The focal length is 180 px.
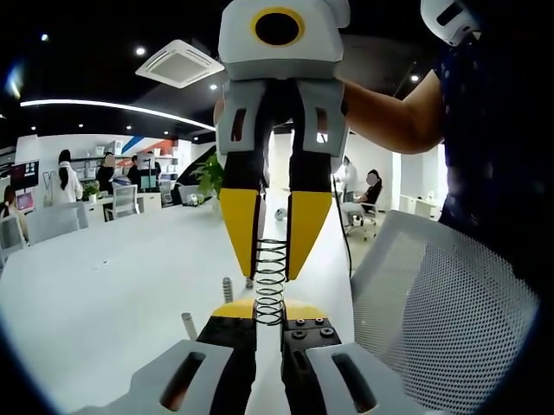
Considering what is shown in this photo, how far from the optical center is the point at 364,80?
8.117 ft

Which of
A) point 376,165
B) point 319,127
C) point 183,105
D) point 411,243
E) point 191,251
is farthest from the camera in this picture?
point 376,165

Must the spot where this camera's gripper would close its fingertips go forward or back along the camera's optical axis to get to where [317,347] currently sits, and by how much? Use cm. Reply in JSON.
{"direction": "back", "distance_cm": 5.7}

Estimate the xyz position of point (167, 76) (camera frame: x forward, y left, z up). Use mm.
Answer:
(1689, 1500, 1948)

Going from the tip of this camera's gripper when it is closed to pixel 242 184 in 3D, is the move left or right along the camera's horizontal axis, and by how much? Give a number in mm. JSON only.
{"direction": "left", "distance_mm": 23}

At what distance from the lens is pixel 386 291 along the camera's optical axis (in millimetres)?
240

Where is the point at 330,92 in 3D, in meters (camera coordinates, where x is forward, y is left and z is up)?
(0.099, -0.038, 0.082)

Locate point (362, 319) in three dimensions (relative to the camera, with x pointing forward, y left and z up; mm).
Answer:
(238, -144, -171)

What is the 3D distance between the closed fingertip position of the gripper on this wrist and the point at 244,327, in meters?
0.046

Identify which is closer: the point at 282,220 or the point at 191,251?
the point at 191,251

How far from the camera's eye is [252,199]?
112 mm

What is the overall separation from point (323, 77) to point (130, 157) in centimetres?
541.9

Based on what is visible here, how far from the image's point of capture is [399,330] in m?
0.170

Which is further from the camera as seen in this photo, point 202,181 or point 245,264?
point 202,181

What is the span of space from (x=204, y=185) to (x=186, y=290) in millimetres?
663

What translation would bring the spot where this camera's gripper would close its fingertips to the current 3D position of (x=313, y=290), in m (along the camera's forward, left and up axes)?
(0.207, -0.072, -0.085)

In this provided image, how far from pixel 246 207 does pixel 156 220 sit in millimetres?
955

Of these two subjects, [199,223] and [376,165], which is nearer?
[199,223]

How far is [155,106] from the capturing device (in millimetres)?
3109

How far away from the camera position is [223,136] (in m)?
0.110

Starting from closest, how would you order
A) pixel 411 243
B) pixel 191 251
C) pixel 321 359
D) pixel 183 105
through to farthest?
pixel 321 359
pixel 411 243
pixel 191 251
pixel 183 105

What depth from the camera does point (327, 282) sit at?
0.345 meters

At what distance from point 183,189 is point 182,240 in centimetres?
92.2

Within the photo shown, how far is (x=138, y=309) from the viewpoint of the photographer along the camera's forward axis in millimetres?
216

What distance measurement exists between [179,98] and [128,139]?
2363mm

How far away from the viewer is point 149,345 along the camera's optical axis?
0.154m

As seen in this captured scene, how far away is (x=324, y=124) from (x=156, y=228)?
32.38 inches
